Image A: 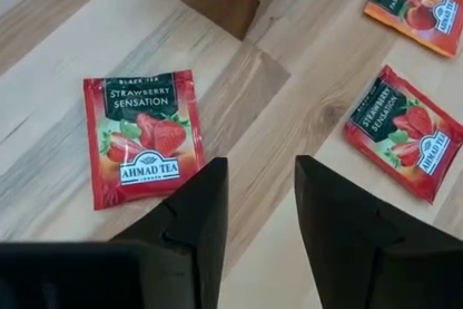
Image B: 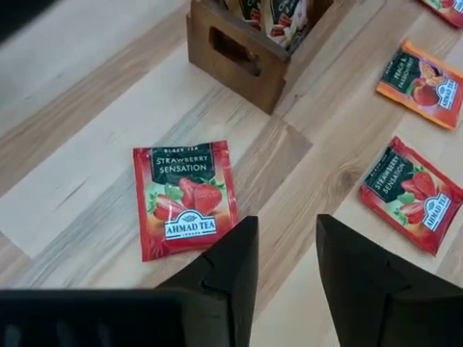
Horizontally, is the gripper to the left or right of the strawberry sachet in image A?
left
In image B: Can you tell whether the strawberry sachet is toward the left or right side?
right
